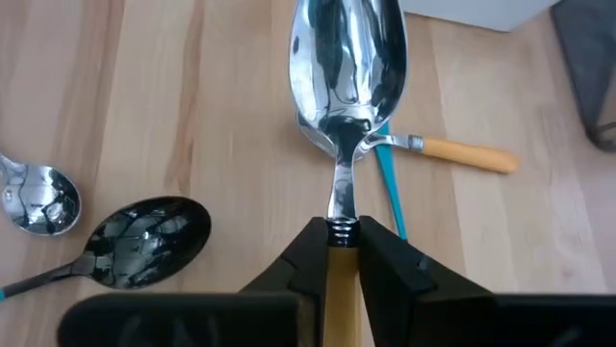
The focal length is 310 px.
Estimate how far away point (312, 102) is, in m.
0.11
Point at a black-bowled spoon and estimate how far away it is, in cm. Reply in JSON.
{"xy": [148, 240], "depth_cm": 14.8}
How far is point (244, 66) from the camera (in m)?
0.21
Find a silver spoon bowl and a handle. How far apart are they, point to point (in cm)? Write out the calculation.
Silver spoon bowl: at (41, 199), depth ~ 14.8 cm
Handle: at (499, 160), depth ~ 24.6 cm
Gap across the image ~ 28.0 cm
Depth gap = 24.6 - 14.8 = 9.8 cm
Straight-line distance = sqrt(gap across the image**2 + depth gap**2) = sqrt(28.0**2 + 9.8**2) = 29.7 cm
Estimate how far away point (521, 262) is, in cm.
23.6
